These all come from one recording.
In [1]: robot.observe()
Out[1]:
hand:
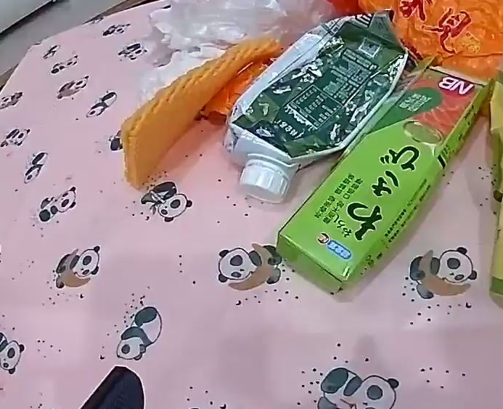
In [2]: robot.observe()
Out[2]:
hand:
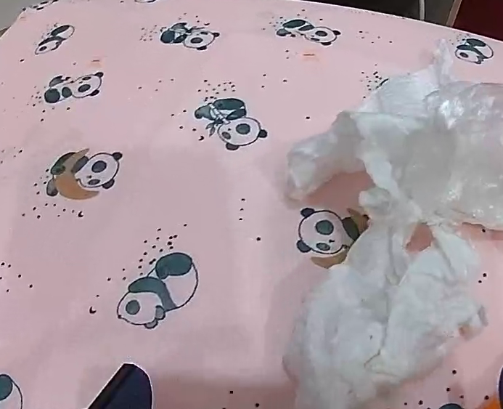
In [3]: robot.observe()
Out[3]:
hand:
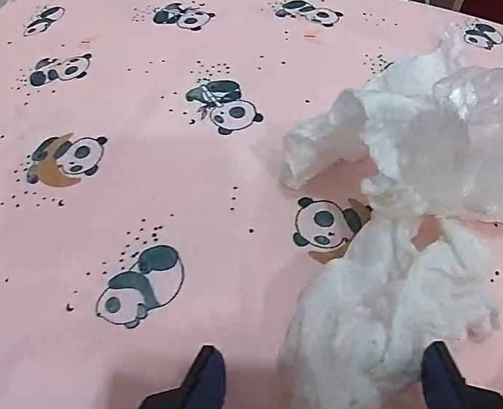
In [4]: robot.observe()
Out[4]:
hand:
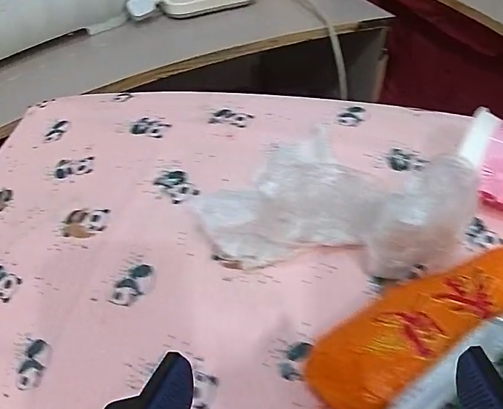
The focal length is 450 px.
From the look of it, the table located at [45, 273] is 27.7 cm from the camera.
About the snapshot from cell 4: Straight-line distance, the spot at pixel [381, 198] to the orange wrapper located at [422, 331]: 8.1 cm.
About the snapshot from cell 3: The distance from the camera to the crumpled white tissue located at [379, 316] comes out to 11.3 cm.
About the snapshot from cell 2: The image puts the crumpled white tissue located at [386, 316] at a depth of 12.4 cm.
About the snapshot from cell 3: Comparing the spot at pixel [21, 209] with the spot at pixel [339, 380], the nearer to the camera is the spot at pixel [339, 380].
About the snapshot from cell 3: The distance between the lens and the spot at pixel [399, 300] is 11.4 cm.
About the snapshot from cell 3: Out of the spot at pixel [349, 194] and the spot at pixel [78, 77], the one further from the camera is the spot at pixel [78, 77].
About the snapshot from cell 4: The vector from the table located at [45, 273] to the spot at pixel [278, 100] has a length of 24.6 cm.
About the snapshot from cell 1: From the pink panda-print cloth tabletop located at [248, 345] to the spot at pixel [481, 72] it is 22.5 cm.
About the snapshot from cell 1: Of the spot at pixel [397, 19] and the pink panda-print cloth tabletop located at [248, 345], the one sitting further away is the spot at pixel [397, 19].
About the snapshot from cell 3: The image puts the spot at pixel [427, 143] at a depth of 11.3 cm.
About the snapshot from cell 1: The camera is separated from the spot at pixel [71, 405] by 21.3 cm.
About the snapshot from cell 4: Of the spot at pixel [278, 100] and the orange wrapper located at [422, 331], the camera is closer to the orange wrapper located at [422, 331].
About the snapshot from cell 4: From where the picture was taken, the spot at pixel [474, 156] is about 28.2 cm away.
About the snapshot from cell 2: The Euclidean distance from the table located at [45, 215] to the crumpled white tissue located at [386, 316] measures 14.3 cm.
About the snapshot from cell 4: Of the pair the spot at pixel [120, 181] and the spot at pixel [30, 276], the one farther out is the spot at pixel [120, 181].
